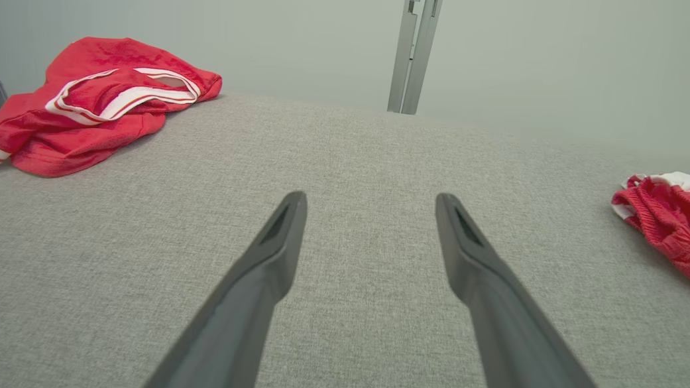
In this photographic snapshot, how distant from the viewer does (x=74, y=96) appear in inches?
12.69

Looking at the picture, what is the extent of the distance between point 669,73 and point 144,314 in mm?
1100

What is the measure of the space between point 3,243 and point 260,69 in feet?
2.08

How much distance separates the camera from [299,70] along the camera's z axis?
763 mm

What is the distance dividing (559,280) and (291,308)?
0.640 ft

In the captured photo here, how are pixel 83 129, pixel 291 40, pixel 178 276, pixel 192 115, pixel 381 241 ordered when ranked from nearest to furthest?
pixel 178 276 < pixel 381 241 < pixel 83 129 < pixel 192 115 < pixel 291 40

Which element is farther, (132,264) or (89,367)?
(132,264)

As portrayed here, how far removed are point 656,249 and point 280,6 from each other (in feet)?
2.44

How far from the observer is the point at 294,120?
0.41m

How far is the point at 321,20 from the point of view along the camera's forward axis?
27.41 inches

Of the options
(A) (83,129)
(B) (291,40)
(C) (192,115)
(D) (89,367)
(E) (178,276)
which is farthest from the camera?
(B) (291,40)

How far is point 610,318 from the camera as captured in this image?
212mm

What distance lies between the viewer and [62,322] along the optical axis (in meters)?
0.19

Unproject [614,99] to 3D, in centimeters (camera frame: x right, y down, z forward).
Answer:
(67.4, -23.6, 75.4)

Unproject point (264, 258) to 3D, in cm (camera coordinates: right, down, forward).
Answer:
(-1.9, 1.5, 7.8)

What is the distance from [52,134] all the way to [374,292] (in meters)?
0.33

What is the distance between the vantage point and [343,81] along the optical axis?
0.77 meters

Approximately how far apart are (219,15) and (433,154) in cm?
61.2

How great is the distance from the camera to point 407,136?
397 mm

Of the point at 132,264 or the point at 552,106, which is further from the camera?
the point at 552,106

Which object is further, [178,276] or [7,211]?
[7,211]

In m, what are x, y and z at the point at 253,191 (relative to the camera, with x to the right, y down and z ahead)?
(-0.079, -0.003, 0.285)

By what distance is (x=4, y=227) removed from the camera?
0.24 meters
